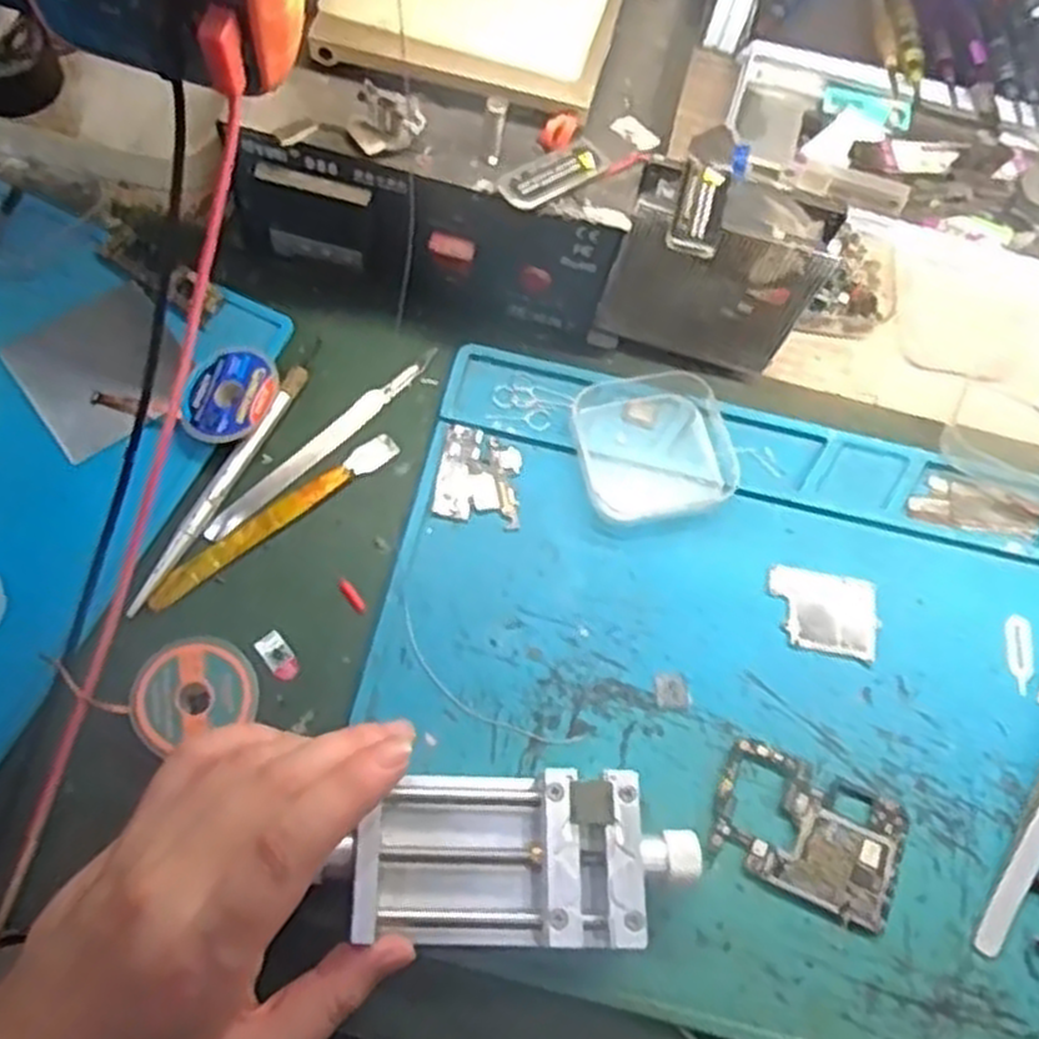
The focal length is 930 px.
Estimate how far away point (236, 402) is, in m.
0.394
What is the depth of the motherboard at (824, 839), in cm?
34.7
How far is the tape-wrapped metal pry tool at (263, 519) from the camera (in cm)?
39.0
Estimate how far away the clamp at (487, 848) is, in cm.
32.1
